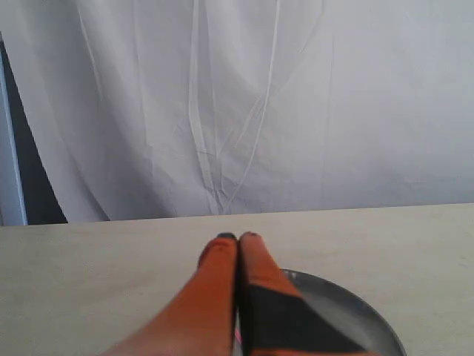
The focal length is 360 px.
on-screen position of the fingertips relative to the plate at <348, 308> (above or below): above
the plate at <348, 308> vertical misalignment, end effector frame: 0.223 m down
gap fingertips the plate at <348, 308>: 0.339 m
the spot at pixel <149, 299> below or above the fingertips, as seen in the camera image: below
